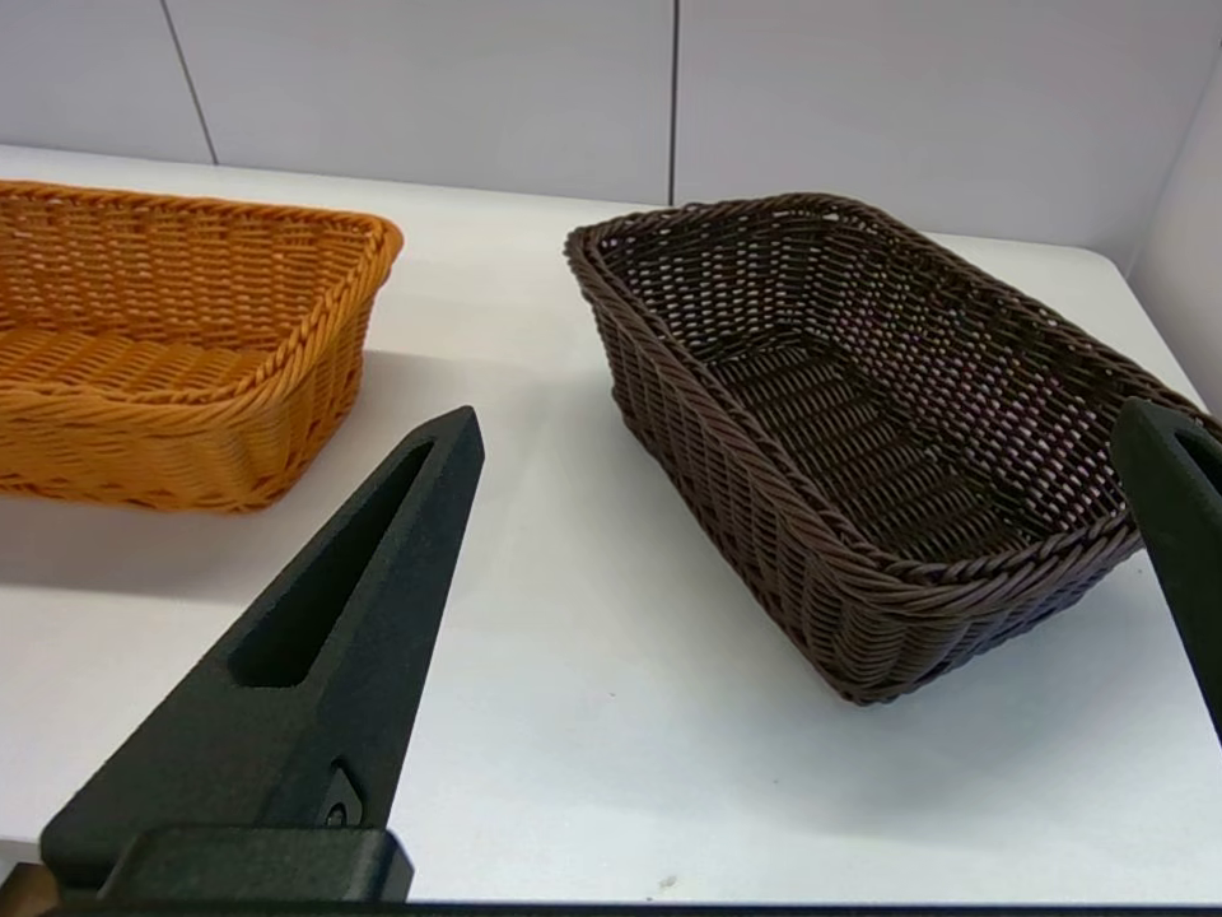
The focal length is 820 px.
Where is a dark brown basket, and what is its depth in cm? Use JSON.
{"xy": [870, 422], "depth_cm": 45.2}
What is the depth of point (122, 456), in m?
0.35
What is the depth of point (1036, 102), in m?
0.61
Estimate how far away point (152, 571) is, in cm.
35.6
